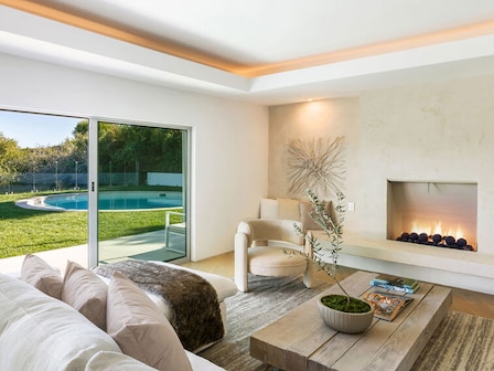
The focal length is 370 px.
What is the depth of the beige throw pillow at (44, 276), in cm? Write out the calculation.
Edge pixels: (22, 263), (62, 287)
Real size ≈ 23.4 cm
Size in the image = √((62 − 22)² + (287 − 263)²) = 47 px
Distance from the camera = focal length × real size / size in the image = 370 × 23.4 / 47 = 184.2 cm
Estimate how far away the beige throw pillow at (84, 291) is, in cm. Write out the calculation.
Edge pixels: (68, 261), (105, 330)
Real size ≈ 35.1 cm
Size in the image = √((105 − 68)² + (330 − 261)²) = 78 px
Distance from the camera = focal length × real size / size in the image = 370 × 35.1 / 78 = 166.5 cm
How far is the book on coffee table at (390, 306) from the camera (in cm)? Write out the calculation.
Edge pixels: (361, 296), (406, 306)
Real size ≈ 34.7 cm
Size in the image = √((406 − 361)² + (306 − 296)²) = 46 px
Distance from the camera = focal length × real size / size in the image = 370 × 34.7 / 46 = 279.1 cm
